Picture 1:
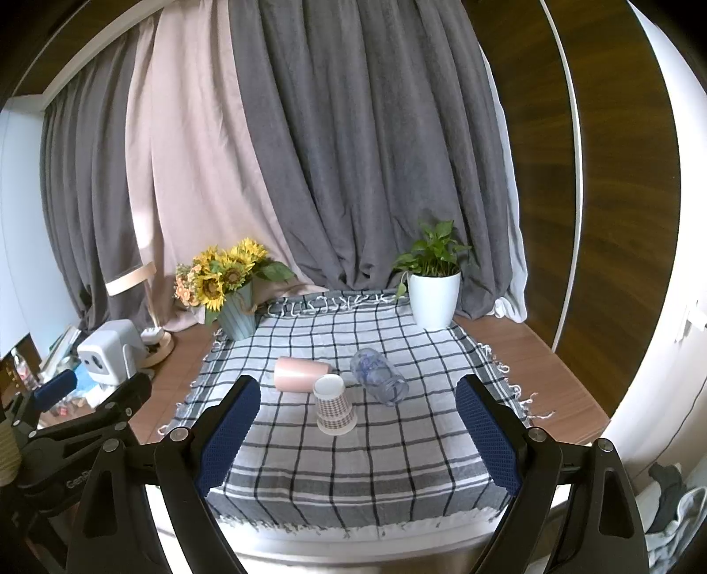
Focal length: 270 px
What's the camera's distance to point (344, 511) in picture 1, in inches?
12.6in
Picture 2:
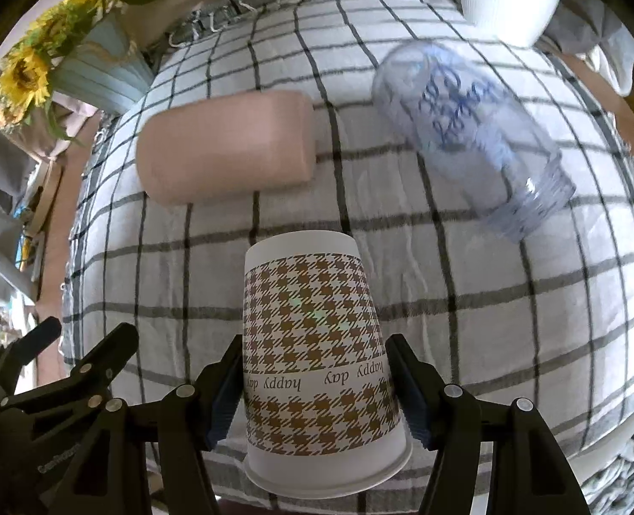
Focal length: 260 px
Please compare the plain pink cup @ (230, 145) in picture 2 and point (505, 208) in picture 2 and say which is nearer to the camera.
Point (505, 208) in picture 2
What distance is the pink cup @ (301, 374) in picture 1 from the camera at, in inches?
20.0in
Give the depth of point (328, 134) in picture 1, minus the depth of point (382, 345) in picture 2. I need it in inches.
21.3in
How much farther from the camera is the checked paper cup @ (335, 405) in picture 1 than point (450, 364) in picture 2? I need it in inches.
11.3in
